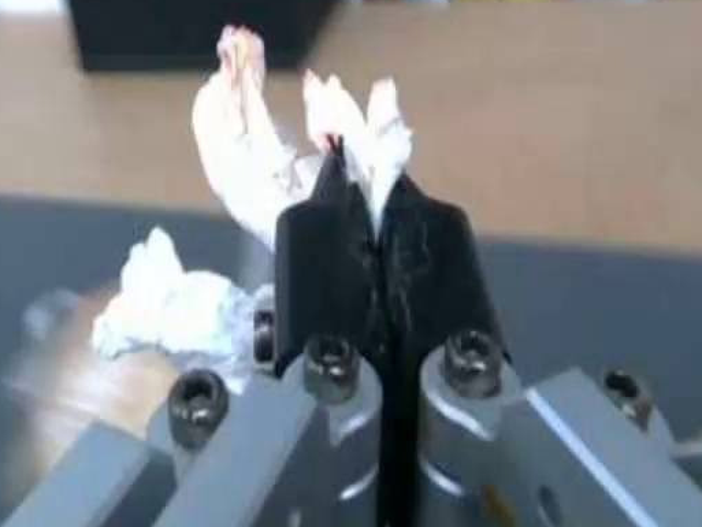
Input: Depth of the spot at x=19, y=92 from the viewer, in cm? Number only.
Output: 52.8
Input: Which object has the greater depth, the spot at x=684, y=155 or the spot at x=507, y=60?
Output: spot at x=507, y=60
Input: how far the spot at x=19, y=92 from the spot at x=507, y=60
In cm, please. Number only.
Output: 38.9
